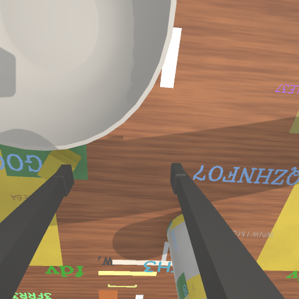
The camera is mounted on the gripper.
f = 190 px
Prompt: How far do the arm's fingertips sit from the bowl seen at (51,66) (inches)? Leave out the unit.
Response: 4.3

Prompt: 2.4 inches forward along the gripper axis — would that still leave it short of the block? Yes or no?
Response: No.

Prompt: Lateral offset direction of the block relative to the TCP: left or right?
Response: left

